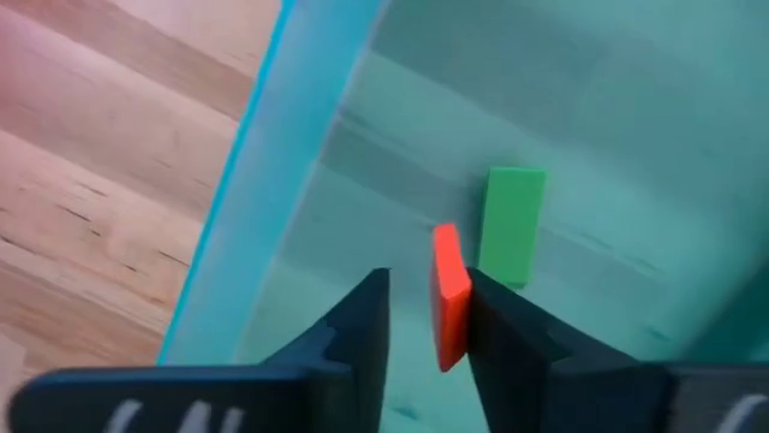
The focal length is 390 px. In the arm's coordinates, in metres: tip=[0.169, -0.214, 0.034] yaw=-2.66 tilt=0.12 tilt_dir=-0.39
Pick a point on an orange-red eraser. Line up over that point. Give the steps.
Orange-red eraser: pixel (449, 284)
Going straight down, the gripper lands at: (428, 234)
Gap right in the picture ≈ 0.005 m
Gap up in the picture ≈ 0.007 m (measured parallel to the ground, though from here the point appears below the landing spot)
Picture right, in the arm's axes = (cos(yaw), sin(yaw)) = (cos(-2.66), sin(-2.66)) = (-0.886, -0.463)
Picture up, in the arm's axes = (-sin(yaw), cos(yaw)) = (0.463, -0.886)
Move = gap right × picture right + gap up × picture up = 0.005 × (-0.886, -0.463) + 0.007 × (0.463, -0.886) = (-0.001, -0.009) m
Goal = tip + move = (0.169, -0.214) + (-0.001, -0.009) = (0.168, -0.223) m
Distance to move = √((-0.001)² + (-0.009)²) = 0.009 m
Lined up before the move (within 0.02 m)? 0.009 < 0.02, so yes
